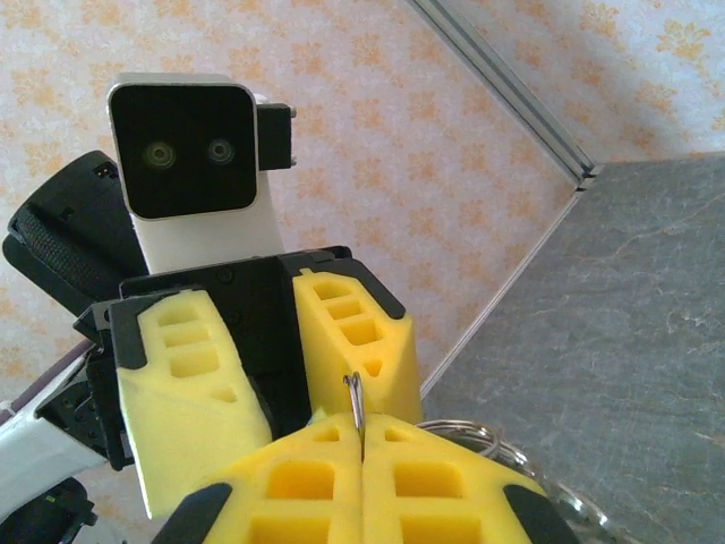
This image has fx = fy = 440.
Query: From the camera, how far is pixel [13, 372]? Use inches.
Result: 26.0 inches
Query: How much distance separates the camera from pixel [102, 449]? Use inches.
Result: 10.6 inches
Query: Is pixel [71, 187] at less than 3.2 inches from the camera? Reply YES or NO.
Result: NO
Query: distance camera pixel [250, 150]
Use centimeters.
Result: 15.1 centimeters
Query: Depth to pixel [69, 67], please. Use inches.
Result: 23.6 inches
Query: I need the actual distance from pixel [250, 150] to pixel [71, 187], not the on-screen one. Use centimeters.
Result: 10.2 centimeters
